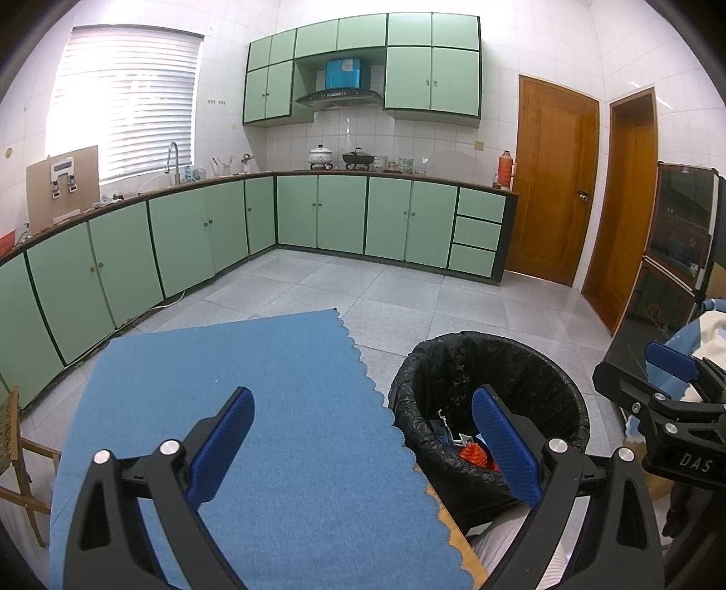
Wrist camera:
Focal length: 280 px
What's the depth to the bin near (454, 359) in m? No need to be exact. -> About 0.5 m from the camera.
Is the distance from the camera to the trash near (474, 454) greater than the distance to the blue cloth near (272, 409)? (yes/no) -> Yes.
Give me the depth of the spot at pixel (396, 286). [m] No need to be exact. -> Close to 2.0 m.
Less than 3 m from the camera: is that where the spot at pixel (159, 323) is? (yes/no) -> Yes.
Let me know the depth of the spot at pixel (272, 209). [m] No need to be exact. -> 2.4 m from the camera.
